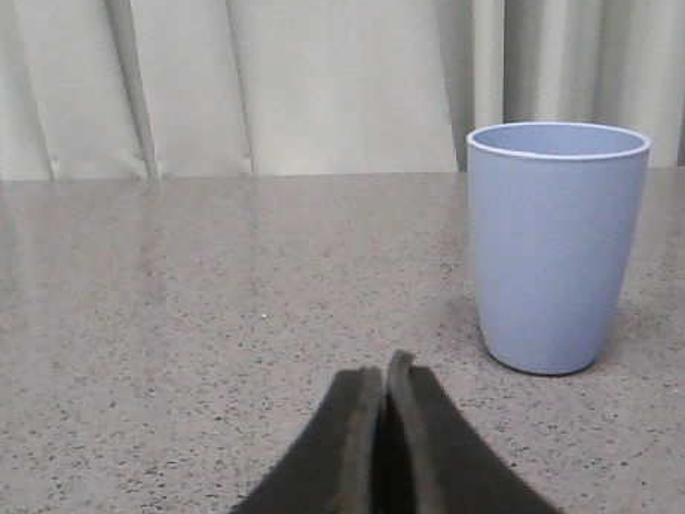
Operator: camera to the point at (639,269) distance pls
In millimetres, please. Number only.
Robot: 449
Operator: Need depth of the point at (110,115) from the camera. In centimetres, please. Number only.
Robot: 66.7
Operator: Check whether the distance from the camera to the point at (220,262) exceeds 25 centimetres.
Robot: Yes.
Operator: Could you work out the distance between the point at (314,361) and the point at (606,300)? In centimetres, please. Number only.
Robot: 13.8
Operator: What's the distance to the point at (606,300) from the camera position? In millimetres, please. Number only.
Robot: 317
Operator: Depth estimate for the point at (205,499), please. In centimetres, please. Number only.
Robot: 26.0
